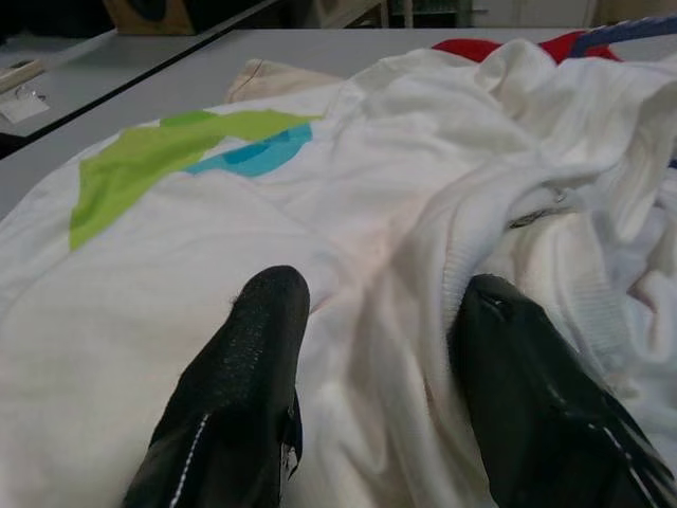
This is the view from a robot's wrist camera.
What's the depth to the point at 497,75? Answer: ~23.5 cm
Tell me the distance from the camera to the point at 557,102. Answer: ~19.9 cm
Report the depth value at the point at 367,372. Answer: ~10.6 cm
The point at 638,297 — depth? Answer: ~15.6 cm
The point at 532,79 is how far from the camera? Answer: ~21.5 cm
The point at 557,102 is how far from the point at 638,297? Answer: ~9.8 cm
